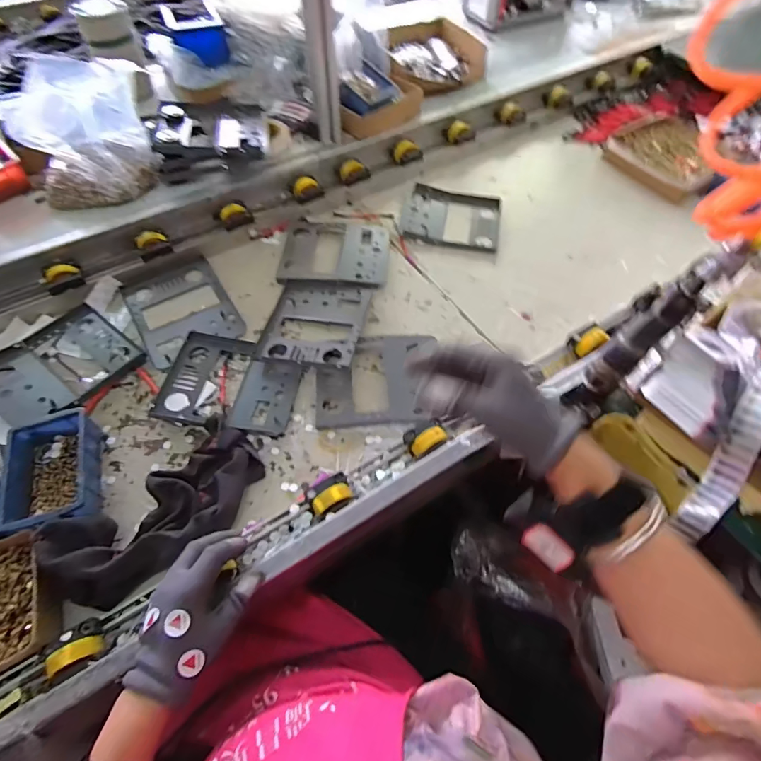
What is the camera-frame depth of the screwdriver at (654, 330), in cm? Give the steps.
Edge pixels: (748, 242), (584, 417)
Physical size parallel to the image plane ≈ 27.4 cm
Size in pixels = √((748 − 584)² + (417 − 242)²) = 240 px
Focal length ≈ 450 px
Depth = focal length × physical size ÷ size in pixels = 450 × 27.4 ÷ 240 = 51.4 cm
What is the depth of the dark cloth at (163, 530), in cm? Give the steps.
Edge pixels: (48, 582), (263, 463)
Physical size parallel to the image plane ≈ 29.5 cm
Size in pixels = √((263 − 48)² + (582 − 463)²) = 246 px
Depth = focal length × physical size ÷ size in pixels = 450 × 29.5 ÷ 246 = 54.0 cm
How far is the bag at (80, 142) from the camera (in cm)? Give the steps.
Edge pixels: (2, 129), (146, 129)
Physical size parallel to the image plane ≈ 22.6 cm
Size in pixels = 146 − 2 = 144 px
Depth = focal length × physical size ÷ size in pixels = 450 × 22.6 ÷ 144 = 70.6 cm
